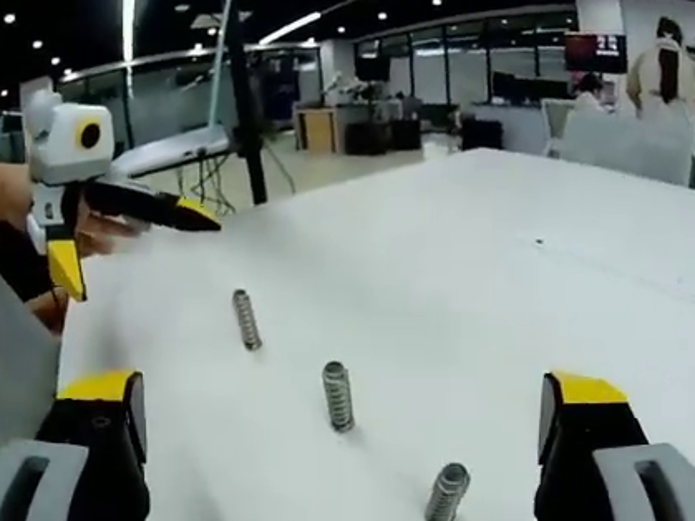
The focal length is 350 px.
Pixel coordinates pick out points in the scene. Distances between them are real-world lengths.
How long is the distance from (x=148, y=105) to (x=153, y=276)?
5699 mm

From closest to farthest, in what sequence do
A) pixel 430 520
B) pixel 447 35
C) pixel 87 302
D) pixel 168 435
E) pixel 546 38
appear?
pixel 430 520
pixel 168 435
pixel 87 302
pixel 546 38
pixel 447 35

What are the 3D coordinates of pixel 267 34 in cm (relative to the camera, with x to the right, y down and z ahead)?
(-134.9, -386.4, 501.0)

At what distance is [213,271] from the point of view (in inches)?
17.72

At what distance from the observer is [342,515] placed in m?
0.161

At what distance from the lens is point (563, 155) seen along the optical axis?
955 millimetres

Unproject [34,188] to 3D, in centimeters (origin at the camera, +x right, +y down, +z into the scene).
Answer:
(-25.7, -5.1, 19.8)

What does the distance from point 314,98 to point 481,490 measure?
6287 millimetres

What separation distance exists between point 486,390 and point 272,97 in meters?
6.162

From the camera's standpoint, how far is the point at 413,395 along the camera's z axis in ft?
0.799

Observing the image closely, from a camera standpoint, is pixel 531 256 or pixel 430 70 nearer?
pixel 531 256

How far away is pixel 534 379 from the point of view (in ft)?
0.770

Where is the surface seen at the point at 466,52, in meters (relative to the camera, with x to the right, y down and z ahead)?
(2.067, -3.441, 4.915)

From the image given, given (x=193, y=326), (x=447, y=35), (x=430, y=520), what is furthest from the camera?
(x=447, y=35)

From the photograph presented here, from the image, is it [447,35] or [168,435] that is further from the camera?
[447,35]

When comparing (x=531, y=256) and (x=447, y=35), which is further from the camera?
(x=447, y=35)

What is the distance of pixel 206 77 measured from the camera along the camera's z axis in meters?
4.802

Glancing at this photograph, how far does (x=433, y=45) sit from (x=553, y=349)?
247.48 inches

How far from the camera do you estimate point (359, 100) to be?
5.417 metres

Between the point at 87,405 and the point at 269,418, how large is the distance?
0.153 meters

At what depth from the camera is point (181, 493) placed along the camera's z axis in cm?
16.8

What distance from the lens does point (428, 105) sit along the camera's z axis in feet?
18.205

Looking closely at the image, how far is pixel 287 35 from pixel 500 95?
373.8 cm
